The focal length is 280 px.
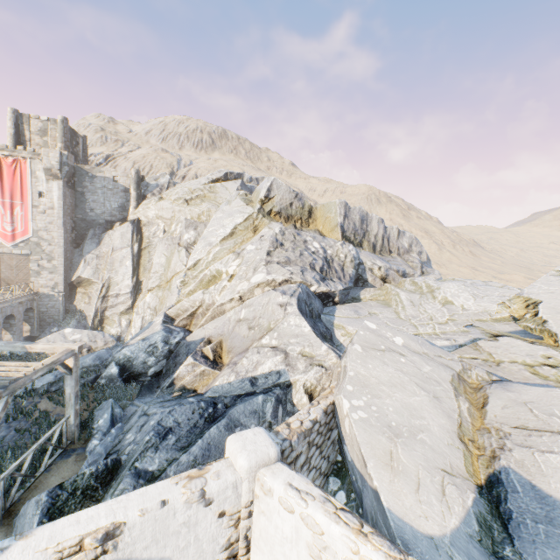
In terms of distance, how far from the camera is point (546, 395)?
17.3ft

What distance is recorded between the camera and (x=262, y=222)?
23.3m

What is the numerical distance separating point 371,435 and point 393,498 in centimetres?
102

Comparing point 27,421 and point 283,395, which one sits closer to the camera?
point 283,395

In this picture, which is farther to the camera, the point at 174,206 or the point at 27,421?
the point at 174,206

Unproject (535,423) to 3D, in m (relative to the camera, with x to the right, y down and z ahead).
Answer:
(4.47, 2.52, 4.91)

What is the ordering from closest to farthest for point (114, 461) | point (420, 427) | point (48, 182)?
point (420, 427), point (114, 461), point (48, 182)

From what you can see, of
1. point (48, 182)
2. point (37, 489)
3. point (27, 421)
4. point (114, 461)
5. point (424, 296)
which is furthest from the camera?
point (48, 182)

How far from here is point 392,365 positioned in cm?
659

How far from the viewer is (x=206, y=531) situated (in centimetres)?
392

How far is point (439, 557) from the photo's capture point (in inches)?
145

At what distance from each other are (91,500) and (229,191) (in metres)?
30.0

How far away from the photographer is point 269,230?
2145 cm

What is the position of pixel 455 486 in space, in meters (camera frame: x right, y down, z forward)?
(2.74, 3.24, 4.38)

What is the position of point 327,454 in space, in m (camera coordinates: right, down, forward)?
(1.11, 4.08, 6.54)

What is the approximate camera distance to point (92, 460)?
24.0 feet

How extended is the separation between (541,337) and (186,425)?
1101 cm

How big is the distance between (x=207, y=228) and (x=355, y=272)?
517 inches

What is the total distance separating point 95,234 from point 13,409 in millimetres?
27773

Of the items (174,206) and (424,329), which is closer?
(424,329)

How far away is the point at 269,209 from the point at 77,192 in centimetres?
2435

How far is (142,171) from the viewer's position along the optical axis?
6562cm

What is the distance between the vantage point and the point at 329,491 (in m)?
6.48
